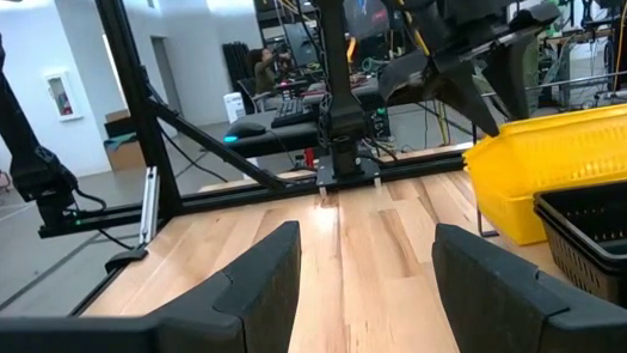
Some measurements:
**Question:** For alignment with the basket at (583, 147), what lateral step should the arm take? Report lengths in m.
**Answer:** 0.224 m to the right

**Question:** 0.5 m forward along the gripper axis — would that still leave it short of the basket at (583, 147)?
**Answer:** no

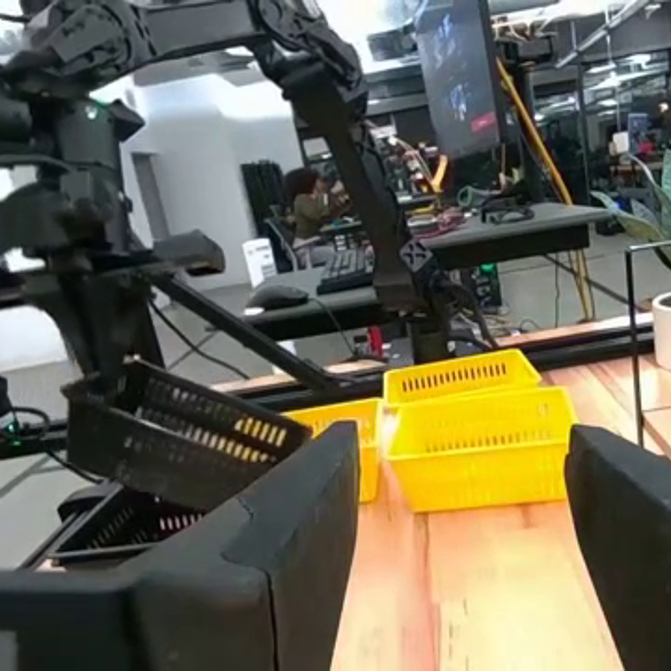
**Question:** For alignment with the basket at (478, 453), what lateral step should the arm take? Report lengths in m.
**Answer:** 0.035 m to the right

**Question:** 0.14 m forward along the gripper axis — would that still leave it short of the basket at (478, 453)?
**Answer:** yes

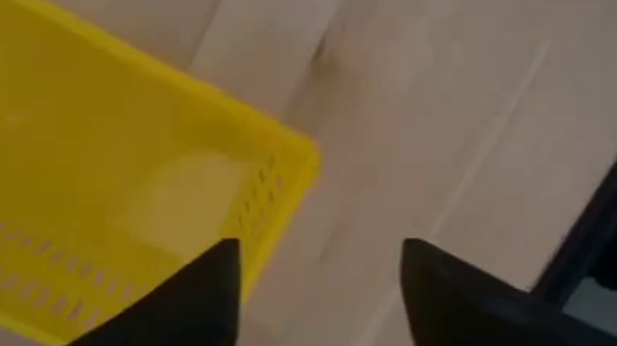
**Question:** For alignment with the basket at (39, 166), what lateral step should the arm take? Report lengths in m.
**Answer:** 0.119 m to the left

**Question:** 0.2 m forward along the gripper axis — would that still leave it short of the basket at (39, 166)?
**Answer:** no

